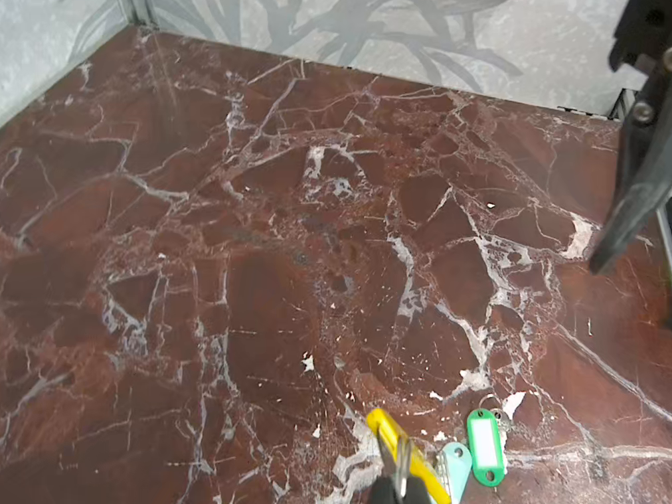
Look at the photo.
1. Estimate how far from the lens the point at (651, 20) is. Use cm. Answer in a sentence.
It's roughly 12.8cm from the lens.
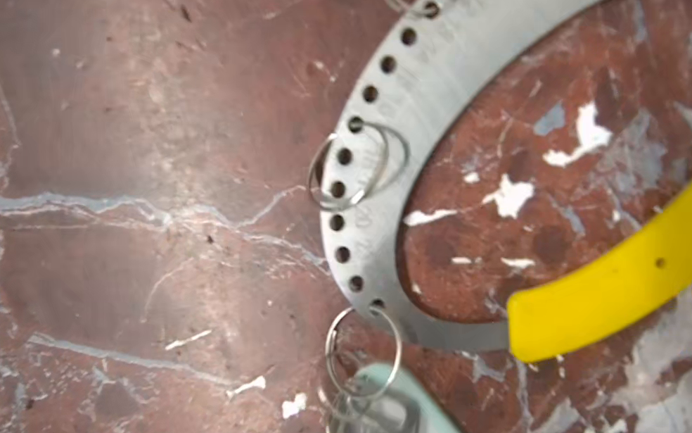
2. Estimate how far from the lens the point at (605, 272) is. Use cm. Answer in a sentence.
It's roughly 12.0cm from the lens.
